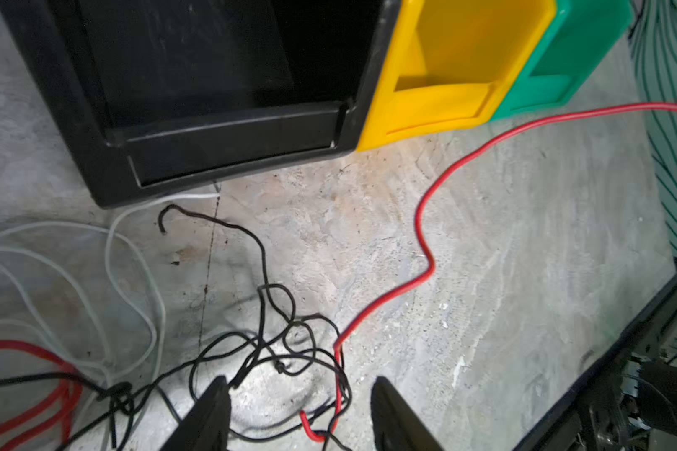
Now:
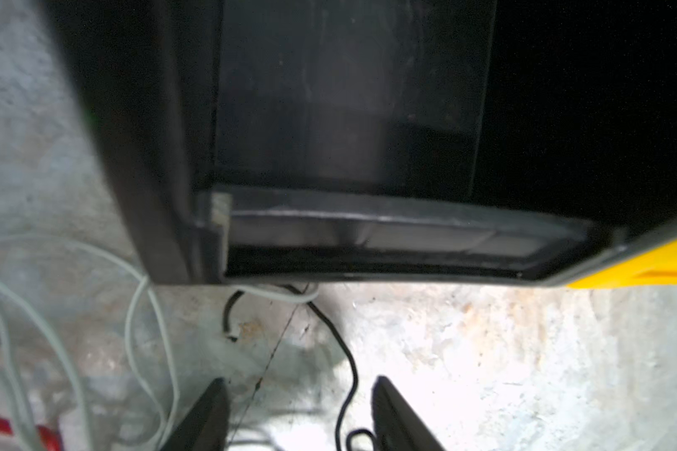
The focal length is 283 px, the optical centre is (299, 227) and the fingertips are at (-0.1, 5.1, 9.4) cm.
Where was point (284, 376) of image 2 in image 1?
[222, 279]
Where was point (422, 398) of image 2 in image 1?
[328, 266]
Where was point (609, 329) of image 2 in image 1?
[440, 183]
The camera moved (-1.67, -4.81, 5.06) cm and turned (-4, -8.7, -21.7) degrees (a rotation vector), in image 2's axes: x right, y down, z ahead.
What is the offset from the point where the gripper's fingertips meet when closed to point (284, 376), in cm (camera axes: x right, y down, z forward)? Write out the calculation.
In image 1: (222, 279)
Lens distortion: small
Corrected for the turn = (222, 279) rotated by (4, 8.7, 21.7) degrees = (257, 235)
Parallax in y = 235 − 376 = -141 px
Pixels from centre = 235 − 227 = 8 px
Depth = (focal length × move down − pixels from centre × move ahead) / parallax = (283 × (-4.81) − 8 × 5.06) / (-141) = (-1361.23 − 40.48) / (-141) = -1401.71 / (-141) = 9.9 cm
Right of the camera ≈ -0.5 cm
Down from the camera ≈ 4.9 cm
From the fingertips = (right, down, depth) − fingertips = (-0.5, 4.9, 9.9) − (-0.1, 5.1, 9.4) = (-0.4, -0.2, 0.5) cm
Is that point where the fingertips would close? maybe
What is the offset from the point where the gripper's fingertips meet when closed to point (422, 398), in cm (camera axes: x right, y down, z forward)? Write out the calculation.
In image 1: (328, 266)
Lens distortion: small
Corrected for the turn = (328, 266) rotated by (4, 8.7, 21.7) degrees = (358, 263)
Parallax in y = 263 − 398 = -135 px
Pixels from centre = 263 − 227 = 36 px
Depth = (focal length × move down − pixels from centre × move ahead) / parallax = (283 × (-4.81) − 36 × 5.06) / (-135) = (-1361.23 − 182.16) / (-135) = -1543.39 / (-135) = 11.4 cm
Right of the camera ≈ 5.0 cm
Down from the camera ≈ 6.4 cm
From the fingertips = (right, down, depth) − fingertips = (5.0, 6.4, 11.4) − (-0.1, 5.1, 9.4) = (5.1, 1.3, 2.0) cm
Is that point where the fingertips would close? no
